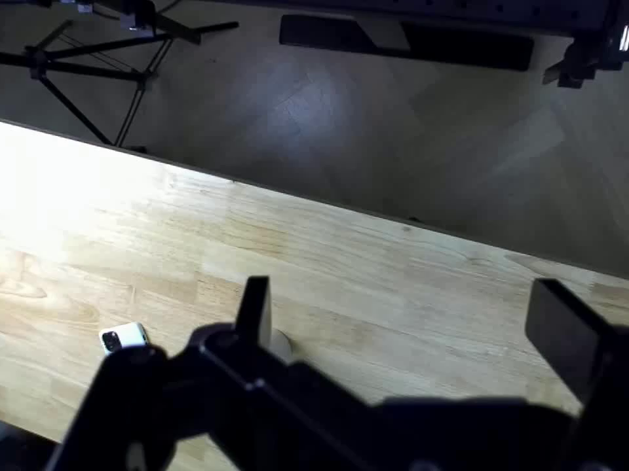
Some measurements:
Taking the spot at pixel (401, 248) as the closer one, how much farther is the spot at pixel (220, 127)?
74.3 centimeters.
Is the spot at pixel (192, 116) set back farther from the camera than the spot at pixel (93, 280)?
Yes.
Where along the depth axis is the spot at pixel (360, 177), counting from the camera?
126.6 centimeters.
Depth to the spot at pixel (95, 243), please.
70.2 centimeters.
